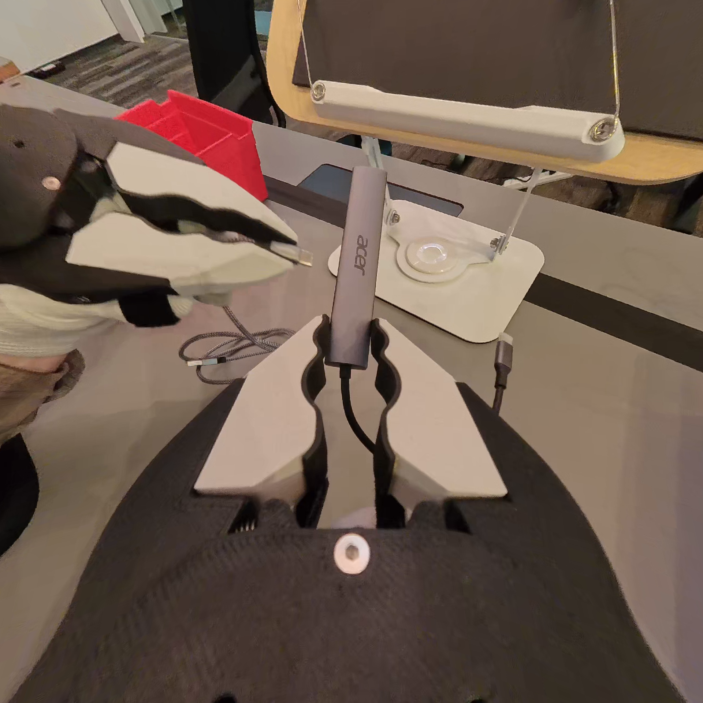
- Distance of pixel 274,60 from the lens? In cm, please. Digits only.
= 25.4
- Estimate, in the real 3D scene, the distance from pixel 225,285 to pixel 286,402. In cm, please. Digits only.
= 8.5
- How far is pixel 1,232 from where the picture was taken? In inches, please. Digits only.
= 4.7
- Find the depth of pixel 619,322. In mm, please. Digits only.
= 299
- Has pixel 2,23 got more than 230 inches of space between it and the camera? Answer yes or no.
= No.
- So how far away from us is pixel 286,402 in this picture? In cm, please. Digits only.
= 8.5
